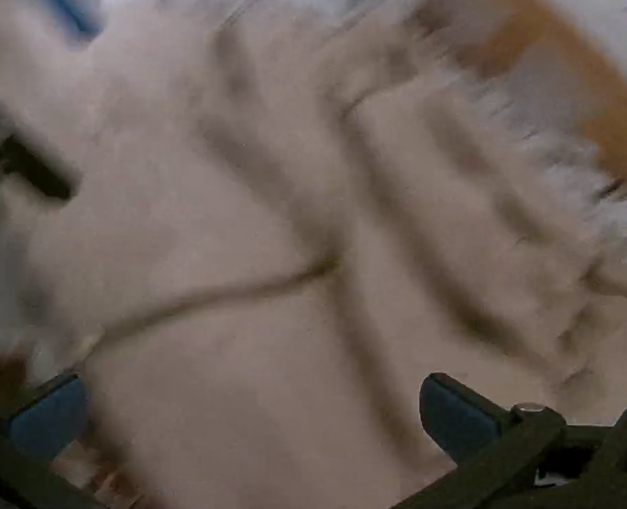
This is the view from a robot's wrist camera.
Tell me the distance between the spot at pixel column 324, row 426 and the spot at pixel column 436, row 47.
[A] 54.0 centimeters
[B] 20.3 centimeters
[C] 33.1 centimeters
[D] 12.4 centimeters
A

Which has the lower depth value, the spot at pixel column 436, row 47 or the spot at pixel column 303, row 201?
[A] the spot at pixel column 436, row 47
[B] the spot at pixel column 303, row 201
B

What's the camera depth reading for the spot at pixel column 360, row 123?
[A] 40.9 centimeters
[B] 13.8 centimeters
[C] 28.5 centimeters
[D] 19.8 centimeters
A

Length of the straight line joining the spot at pixel column 402, row 200 and the spot at pixel column 326, row 112?
[A] 11.2 centimeters
[B] 15.9 centimeters
A

